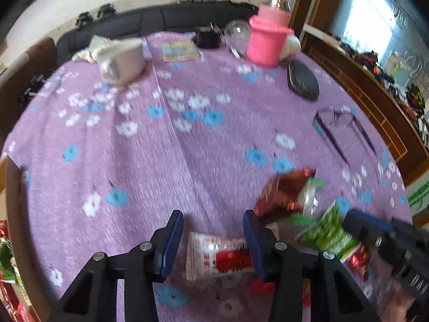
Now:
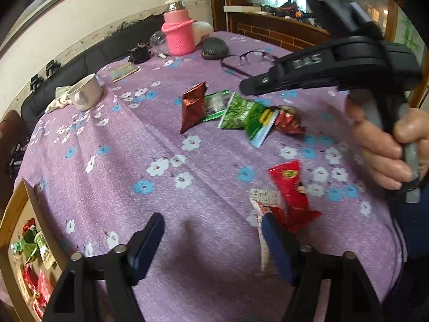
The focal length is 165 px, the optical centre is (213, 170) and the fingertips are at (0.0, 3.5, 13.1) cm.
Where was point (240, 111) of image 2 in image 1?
[333, 243]
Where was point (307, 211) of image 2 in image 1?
out of view
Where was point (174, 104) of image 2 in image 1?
[245, 158]
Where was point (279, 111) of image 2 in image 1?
[360, 247]
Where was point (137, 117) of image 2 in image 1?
[185, 156]
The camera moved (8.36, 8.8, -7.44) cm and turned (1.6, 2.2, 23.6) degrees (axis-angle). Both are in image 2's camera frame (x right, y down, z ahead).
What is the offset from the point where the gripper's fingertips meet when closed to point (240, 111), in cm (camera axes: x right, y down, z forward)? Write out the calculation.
Same point in image 1: (333, 243)
Lens distortion: too large to triangulate
Depth by eye ≈ 18.9 cm
Right of the camera ≈ 3.2 cm
Down from the camera ≈ -7.2 cm
Offset = (right, down, depth) - fingertips = (3.2, -7.2, 18.9) - (0.0, 3.5, 13.1) = (3.2, -10.7, 5.8) cm
If I closed now, would that point be between the fingertips? no
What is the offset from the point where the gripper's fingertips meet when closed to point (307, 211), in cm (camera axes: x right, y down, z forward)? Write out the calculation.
Same point in image 1: out of view, so can't triangulate
Depth by eye ≈ 12.9 cm
Right of the camera ≈ 8.6 cm
Down from the camera ≈ 3.7 cm
Offset = (right, down, depth) - fingertips = (8.6, 3.7, 12.9) - (0.0, 3.5, 13.1) = (8.6, 0.2, -0.2) cm
If I closed now, would that point be between the fingertips? no
